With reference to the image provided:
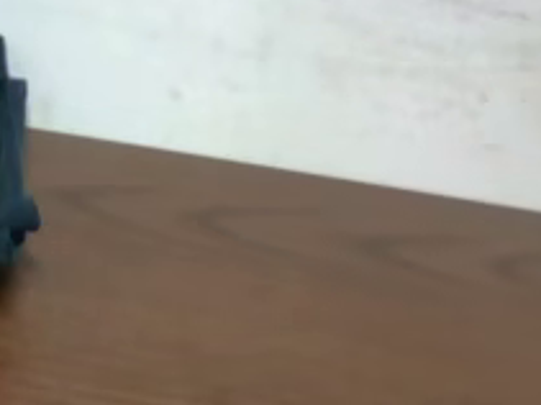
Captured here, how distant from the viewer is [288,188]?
606mm

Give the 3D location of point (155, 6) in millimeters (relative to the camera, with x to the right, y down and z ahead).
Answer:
(-79, -131, 566)

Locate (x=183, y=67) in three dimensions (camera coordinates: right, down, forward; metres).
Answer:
(-0.063, -0.093, 0.589)

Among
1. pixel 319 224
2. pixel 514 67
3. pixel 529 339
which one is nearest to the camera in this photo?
pixel 529 339

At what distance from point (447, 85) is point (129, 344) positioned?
1.068 feet

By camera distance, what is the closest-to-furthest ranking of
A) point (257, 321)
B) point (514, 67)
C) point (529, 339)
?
point (257, 321) < point (529, 339) < point (514, 67)

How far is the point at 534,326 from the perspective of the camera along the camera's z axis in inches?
20.12

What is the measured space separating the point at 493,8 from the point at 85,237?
31.5 centimetres

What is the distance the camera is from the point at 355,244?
55.2 centimetres

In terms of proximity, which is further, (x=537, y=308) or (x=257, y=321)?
(x=537, y=308)

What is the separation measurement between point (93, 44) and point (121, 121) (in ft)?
0.194

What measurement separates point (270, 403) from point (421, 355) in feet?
0.349

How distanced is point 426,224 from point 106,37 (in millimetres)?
258

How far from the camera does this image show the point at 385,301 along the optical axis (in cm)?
49.7

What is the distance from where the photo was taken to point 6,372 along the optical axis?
0.357m

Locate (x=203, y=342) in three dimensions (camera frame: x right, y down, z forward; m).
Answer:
(-0.034, 0.070, 0.415)

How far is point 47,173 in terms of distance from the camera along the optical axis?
54.0cm

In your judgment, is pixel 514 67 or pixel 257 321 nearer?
pixel 257 321

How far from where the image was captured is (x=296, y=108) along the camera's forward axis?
2.005ft

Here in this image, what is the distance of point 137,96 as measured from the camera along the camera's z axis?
1.949ft

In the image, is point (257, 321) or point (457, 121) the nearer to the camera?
point (257, 321)

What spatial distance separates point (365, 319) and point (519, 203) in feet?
0.801

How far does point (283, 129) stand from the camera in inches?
24.32
